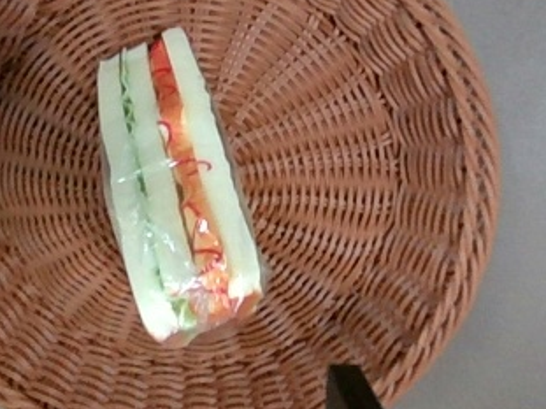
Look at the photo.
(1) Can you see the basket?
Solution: yes
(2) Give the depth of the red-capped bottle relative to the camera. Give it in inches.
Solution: no red-capped bottle visible
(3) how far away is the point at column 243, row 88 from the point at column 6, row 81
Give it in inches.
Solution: about 4.9 in
